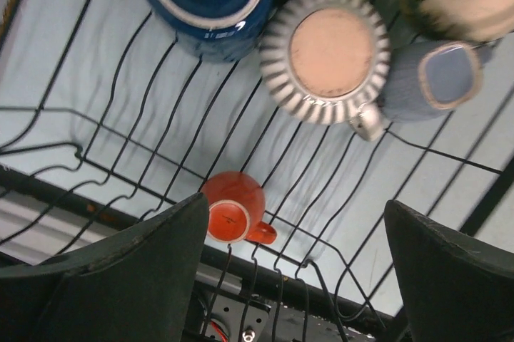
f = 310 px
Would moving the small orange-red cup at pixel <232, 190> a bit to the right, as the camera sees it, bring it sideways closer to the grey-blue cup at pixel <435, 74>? Yes.
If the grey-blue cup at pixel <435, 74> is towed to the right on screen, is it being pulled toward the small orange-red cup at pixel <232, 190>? No.
